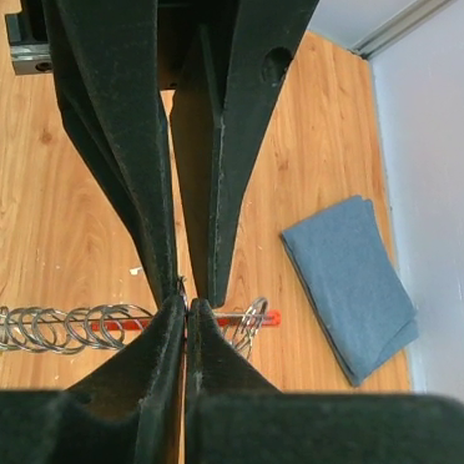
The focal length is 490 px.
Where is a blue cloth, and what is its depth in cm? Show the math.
Position in the image: (363, 306)
Edges: (322, 212), (389, 357)
Apparent span = √((389 - 322)² + (357 - 212)²) = 160 px
Real span ≈ 23.4 cm
Distance = focal length · real span / apparent span = 490 · 23.4 / 160 = 71.7 cm
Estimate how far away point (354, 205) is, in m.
0.762
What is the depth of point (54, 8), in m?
0.113
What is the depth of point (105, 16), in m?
0.096
